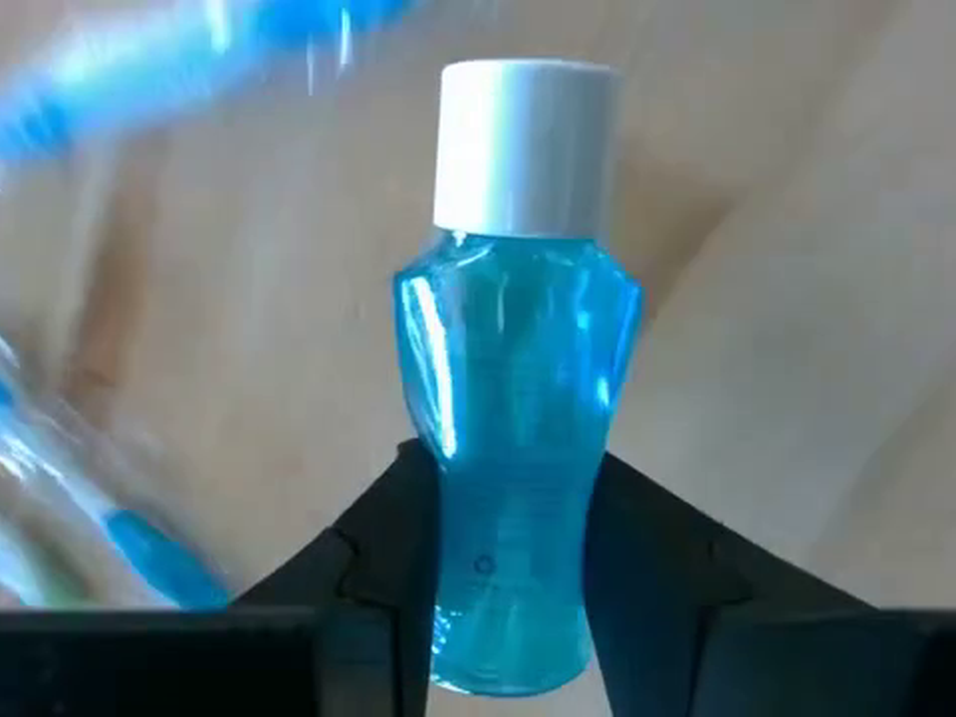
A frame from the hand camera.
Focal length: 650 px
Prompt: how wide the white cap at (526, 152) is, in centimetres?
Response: Best guess: 2.2 cm.

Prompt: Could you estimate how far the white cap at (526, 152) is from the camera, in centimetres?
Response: 7.5 cm, roughly.

